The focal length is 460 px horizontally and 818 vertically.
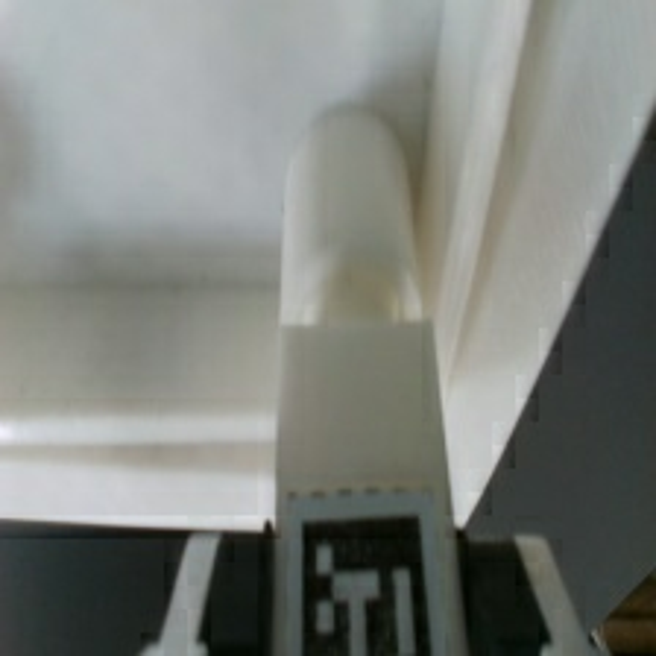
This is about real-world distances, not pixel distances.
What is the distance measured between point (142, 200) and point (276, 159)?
0.04 m

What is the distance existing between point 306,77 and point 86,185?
0.198ft

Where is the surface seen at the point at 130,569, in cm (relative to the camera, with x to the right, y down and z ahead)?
(-9.9, 6.8, 22.8)

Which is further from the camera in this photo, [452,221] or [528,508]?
[528,508]

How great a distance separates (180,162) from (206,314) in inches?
1.03

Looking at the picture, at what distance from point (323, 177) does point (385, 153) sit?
1.7 cm

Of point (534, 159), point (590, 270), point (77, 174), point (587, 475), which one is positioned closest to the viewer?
point (534, 159)

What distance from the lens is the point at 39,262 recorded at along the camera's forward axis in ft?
0.43

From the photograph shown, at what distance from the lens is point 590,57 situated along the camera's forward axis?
0.08 m

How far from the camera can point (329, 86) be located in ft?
0.36

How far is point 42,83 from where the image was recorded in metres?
0.11

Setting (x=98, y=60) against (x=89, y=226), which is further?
(x=89, y=226)

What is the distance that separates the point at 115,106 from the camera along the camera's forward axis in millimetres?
111

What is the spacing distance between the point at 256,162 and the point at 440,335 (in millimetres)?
53

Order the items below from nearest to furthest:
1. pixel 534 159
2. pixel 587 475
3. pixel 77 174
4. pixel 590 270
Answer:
pixel 534 159, pixel 77 174, pixel 590 270, pixel 587 475

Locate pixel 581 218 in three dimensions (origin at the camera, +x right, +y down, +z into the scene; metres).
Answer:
(0.051, -0.012, 0.095)

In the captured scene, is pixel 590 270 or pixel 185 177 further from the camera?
pixel 590 270

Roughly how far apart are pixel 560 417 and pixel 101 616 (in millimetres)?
238

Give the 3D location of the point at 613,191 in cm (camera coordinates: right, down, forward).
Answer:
(5.5, -1.5, 9.1)

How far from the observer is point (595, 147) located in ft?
0.29

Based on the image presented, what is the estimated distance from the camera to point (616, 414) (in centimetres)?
17.9

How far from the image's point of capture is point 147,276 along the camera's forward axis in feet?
0.44

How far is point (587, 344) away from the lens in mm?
160
